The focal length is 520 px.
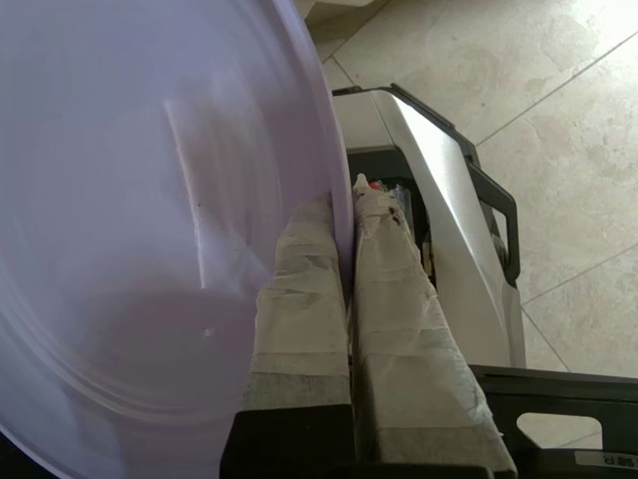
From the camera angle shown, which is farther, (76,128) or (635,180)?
(635,180)

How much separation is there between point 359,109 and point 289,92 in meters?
0.73

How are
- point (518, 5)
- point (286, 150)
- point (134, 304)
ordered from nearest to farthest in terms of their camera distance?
point (286, 150)
point (134, 304)
point (518, 5)

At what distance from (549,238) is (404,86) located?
0.42m

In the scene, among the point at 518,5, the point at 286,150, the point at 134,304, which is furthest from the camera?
the point at 518,5

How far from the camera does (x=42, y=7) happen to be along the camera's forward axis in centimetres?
15.9

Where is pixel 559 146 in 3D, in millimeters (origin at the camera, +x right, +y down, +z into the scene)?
(452, -176, 981)

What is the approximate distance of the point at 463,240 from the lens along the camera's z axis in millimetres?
845

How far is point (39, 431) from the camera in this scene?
186 mm

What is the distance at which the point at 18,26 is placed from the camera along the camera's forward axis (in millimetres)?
163

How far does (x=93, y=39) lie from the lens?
163 mm

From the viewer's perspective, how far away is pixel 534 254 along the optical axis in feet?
3.47

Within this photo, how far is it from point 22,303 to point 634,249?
1069 mm

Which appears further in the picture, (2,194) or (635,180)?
(635,180)

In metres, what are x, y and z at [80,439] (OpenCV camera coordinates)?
(-0.088, 0.074, 0.188)

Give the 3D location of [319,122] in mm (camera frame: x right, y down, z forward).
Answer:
(0, -28, 123)

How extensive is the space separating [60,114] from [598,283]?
1.08 metres

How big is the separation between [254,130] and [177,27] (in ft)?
0.12

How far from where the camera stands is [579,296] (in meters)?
1.05

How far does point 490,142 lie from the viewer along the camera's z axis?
3.352 feet

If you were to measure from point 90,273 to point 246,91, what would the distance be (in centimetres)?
9.9

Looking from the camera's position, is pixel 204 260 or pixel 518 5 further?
pixel 518 5

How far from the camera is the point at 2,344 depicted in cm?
19.4
